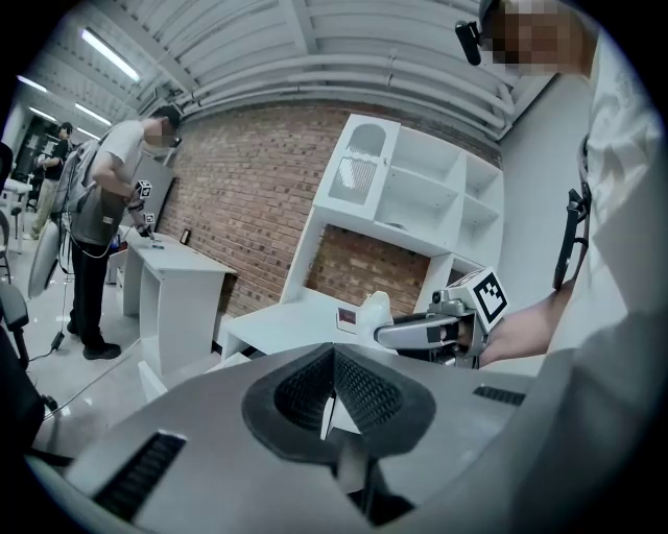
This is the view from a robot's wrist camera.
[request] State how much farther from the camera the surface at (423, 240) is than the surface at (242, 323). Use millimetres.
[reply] 232 mm
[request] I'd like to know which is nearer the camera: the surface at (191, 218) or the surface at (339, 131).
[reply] The surface at (339, 131)
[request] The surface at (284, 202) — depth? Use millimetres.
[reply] 1090 mm
